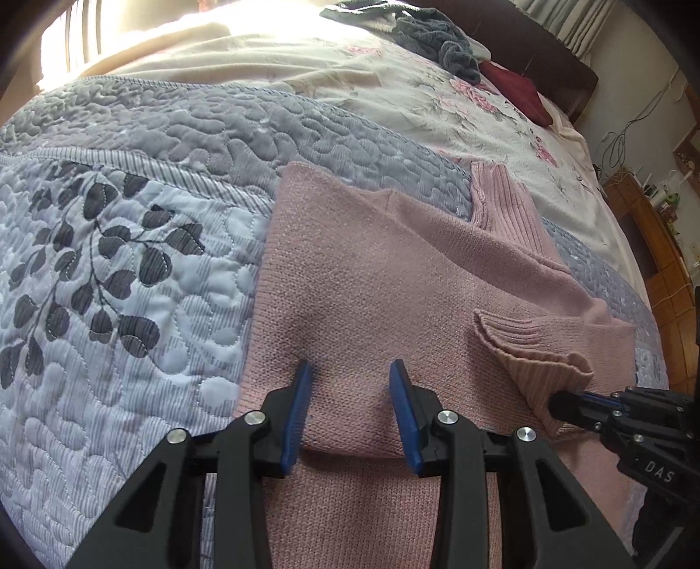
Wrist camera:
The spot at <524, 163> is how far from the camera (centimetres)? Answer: It's 39.0 centimetres away.
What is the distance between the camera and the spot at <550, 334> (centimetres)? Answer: The spot at <550, 334> sits about 17.0 centimetres away.
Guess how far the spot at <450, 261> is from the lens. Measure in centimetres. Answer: Maybe 19.8 centimetres.
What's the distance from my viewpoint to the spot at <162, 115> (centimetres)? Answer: Approximately 14.9 centimetres.
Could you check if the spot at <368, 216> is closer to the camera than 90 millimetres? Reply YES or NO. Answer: NO
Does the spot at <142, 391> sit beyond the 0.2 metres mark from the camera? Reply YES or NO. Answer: NO
